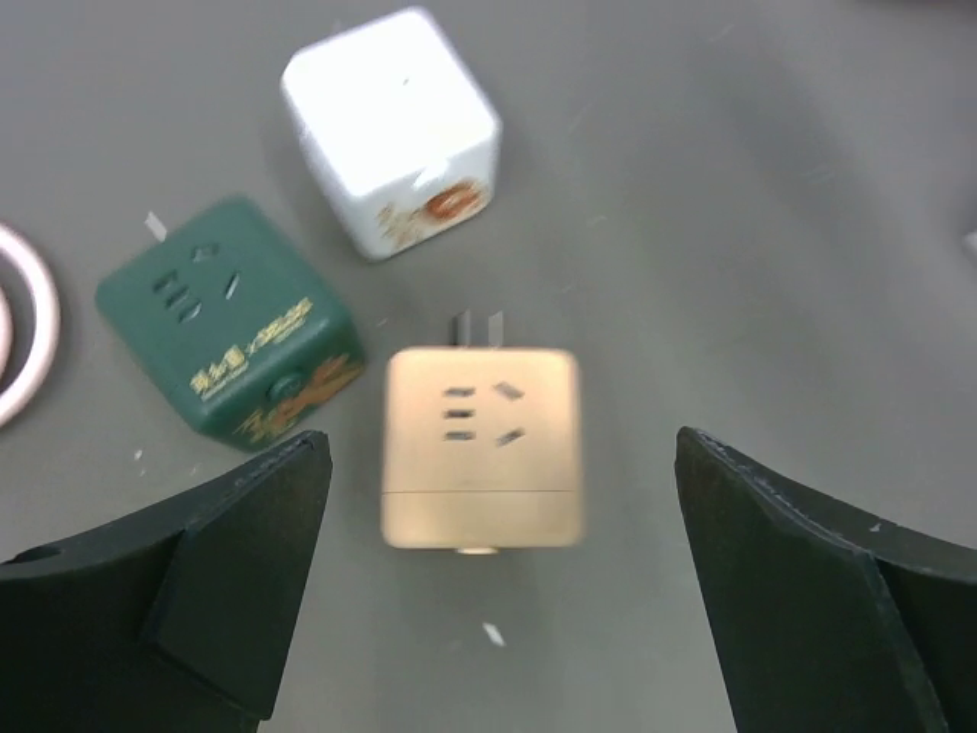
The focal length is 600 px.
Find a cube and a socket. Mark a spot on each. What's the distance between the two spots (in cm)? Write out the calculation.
Cube: at (399, 130), depth ≈ 19.7 cm
Socket: at (483, 461), depth ≈ 17.0 cm
Difference in the image plane ≈ 10.9 cm
Depth difference = 19.7 − 17.0 = 2.7 cm
Straight-line distance = √(difference in the image plane² + depth difference²) = √(10.9² + 2.7²) = 11.2 cm
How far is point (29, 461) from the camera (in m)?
0.21
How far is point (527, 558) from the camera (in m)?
0.22
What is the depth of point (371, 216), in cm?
20.6
